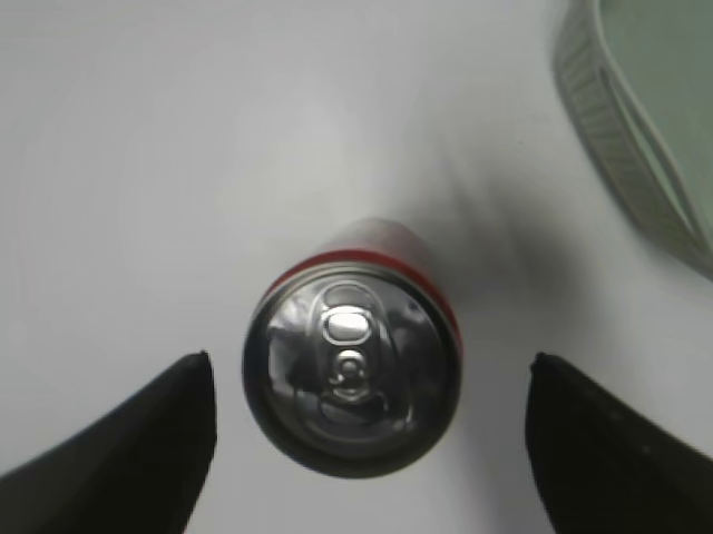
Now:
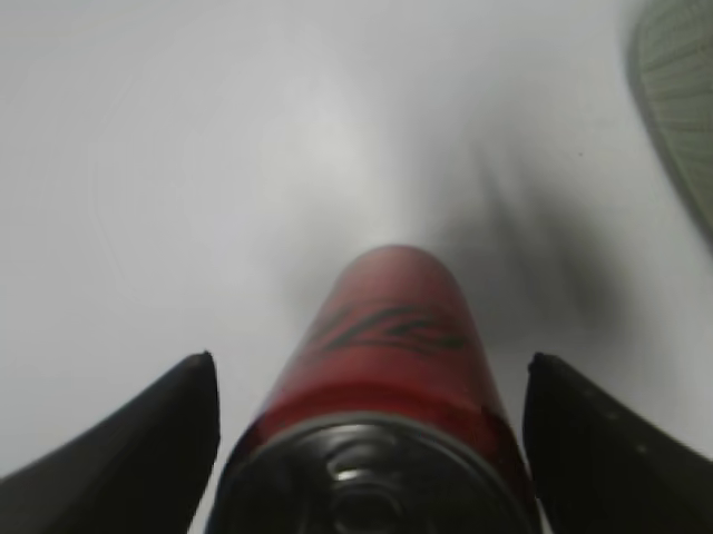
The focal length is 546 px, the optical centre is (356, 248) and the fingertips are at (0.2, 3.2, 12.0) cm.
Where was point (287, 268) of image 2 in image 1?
[285, 241]
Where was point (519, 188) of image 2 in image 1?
[473, 172]
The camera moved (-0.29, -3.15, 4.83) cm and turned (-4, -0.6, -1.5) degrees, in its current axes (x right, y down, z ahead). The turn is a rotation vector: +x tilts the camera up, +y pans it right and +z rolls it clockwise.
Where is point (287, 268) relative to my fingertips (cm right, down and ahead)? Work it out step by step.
In image 1: (285, 241)
Lens distortion: small
Corrected for the turn = (285, 241) rotated by (4, 0.6, 1.5) degrees = (291, 201)
Parallax in y = 201 - 268 = -67 px
Pixels from centre = 201 - 248 = -47 px
Depth = (focal length × move down - pixels from centre × move ahead) / parallax = (546 × (-3.15) - (-47) × 4.83) / (-67) = (-1719.9 - (-227.01)) / (-67) = -1492.89 / (-67) = 22.3 cm
Right of the camera = (x - centre x) × depth / focal length = (287 - 356) × 22.3 / 546 = -2.8 cm
Down from the camera = (y - centre y) × depth / focal length = (268 - 248) × 22.3 / 546 = 0.8 cm
From the fingertips = (right, down, depth) - fingertips = (-2.8, 0.8, 22.3) - (0.2, 3.2, 12.0) = (-3.0, -2.4, 10.3) cm
Between the fingers? no
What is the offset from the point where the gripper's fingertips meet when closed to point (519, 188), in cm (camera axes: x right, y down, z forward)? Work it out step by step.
In image 1: (473, 172)
Lens distortion: small
Corrected for the turn = (473, 172) rotated by (4, 0.6, 1.5) degrees = (483, 136)
Parallax in y = 136 - 188 = -52 px
Pixels from centre = 136 - 248 = -112 px
Depth = (focal length × move down - pixels from centre × move ahead) / parallax = (546 × (-3.15) - (-112) × 4.83) / (-52) = (-1719.9 - (-540.96)) / (-52) = -1178.94 / (-52) = 22.7 cm
Right of the camera = (x - centre x) × depth / focal length = (519 - 356) × 22.7 / 546 = 6.8 cm
Down from the camera = (y - centre y) × depth / focal length = (188 - 248) × 22.7 / 546 = -2.5 cm
From the fingertips = (right, down, depth) - fingertips = (6.8, -2.5, 22.7) - (0.2, 3.2, 12.0) = (6.6, -5.7, 10.7) cm
Between the fingers? no
